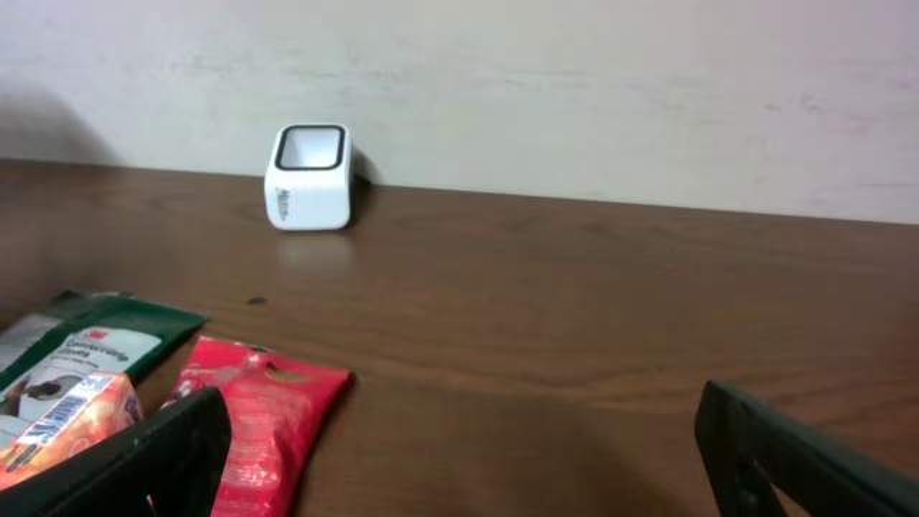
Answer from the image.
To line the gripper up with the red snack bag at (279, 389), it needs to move ten centimetres left.
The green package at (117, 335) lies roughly thirty-four centimetres from the fingertips.
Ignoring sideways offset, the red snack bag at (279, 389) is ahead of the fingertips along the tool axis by fourteen centimetres.
